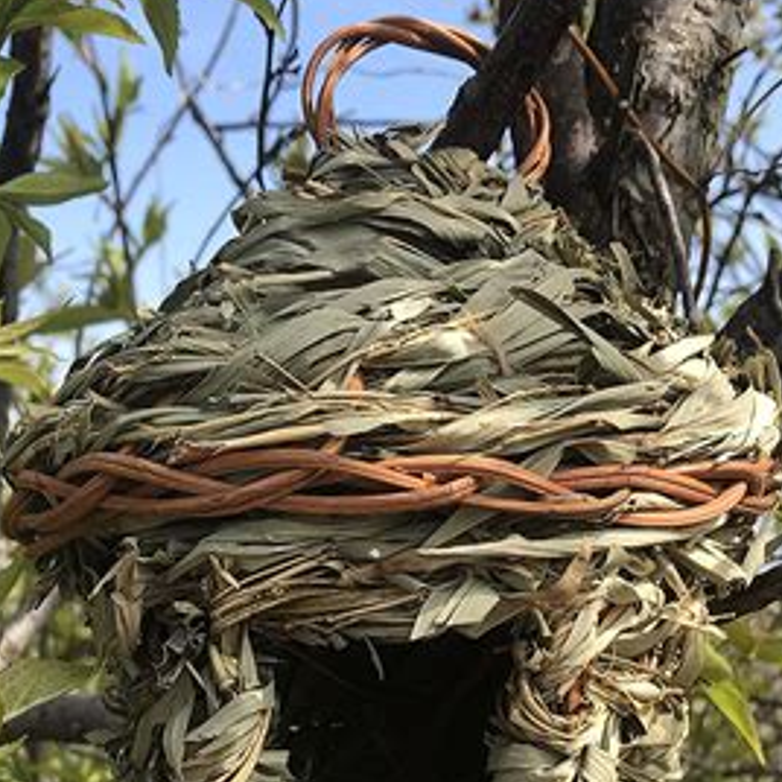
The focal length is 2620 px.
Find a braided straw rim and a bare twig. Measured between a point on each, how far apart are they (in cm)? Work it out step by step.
Braided straw rim: at (366, 491), depth ≈ 51.8 cm
Bare twig: at (10, 293), depth ≈ 86.0 cm
Offset in the image plane ≈ 14.2 cm
Depth offset = 86.0 - 51.8 = 34.2 cm
Total distance = √(offset in the image plane² + depth offset²) = √(14.2² + 34.2²) = 37.0 cm
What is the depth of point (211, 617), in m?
0.535
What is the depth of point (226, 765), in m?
0.541
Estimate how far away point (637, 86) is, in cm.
66.0
